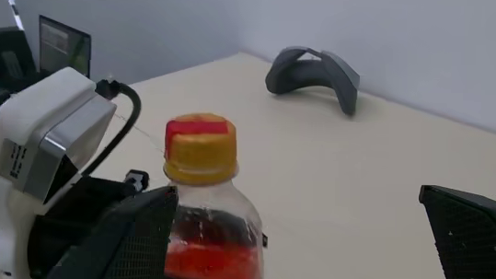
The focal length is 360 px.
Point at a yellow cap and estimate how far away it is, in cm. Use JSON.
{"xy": [201, 140], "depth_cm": 13.7}
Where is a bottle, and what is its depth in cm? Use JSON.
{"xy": [227, 231], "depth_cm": 15.6}
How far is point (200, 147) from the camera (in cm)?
13.8
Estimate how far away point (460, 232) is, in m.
0.083
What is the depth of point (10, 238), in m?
0.163
